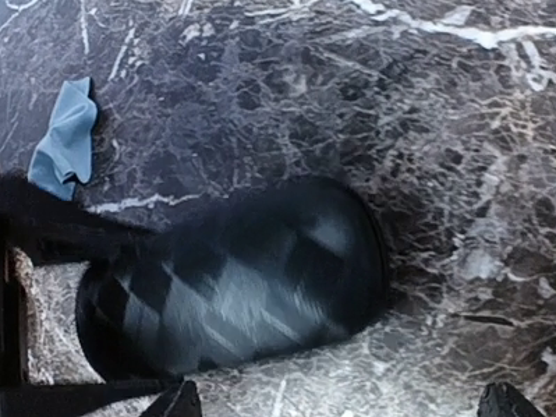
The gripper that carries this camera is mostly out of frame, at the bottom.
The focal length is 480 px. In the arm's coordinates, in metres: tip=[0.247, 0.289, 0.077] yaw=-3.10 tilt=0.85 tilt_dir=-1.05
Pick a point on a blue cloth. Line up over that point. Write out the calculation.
Blue cloth: at (62, 159)
Going straight down, the gripper lands at: (435, 368)
Error right in the image ≈ -0.224 m
Error up in the image ≈ 0.104 m
Image right, in the arm's axes = (cos(yaw), sin(yaw)) = (cos(-3.10), sin(-3.10)) = (-0.999, -0.042)
Image up, in the arm's axes = (-sin(yaw), cos(yaw)) = (0.042, -0.999)
Move = error right × image right + error up × image up = -0.224 × (-0.999, -0.042) + 0.104 × (0.042, -0.999) = (0.228, -0.094) m
Goal = tip + move = (0.247, 0.289) + (0.228, -0.094) = (0.475, 0.195) m
Length of the move = √(0.228² + (-0.094)²) = 0.247 m
Lined up before moving (within 0.02 m)? 0.247 ≥ 0.02, so no
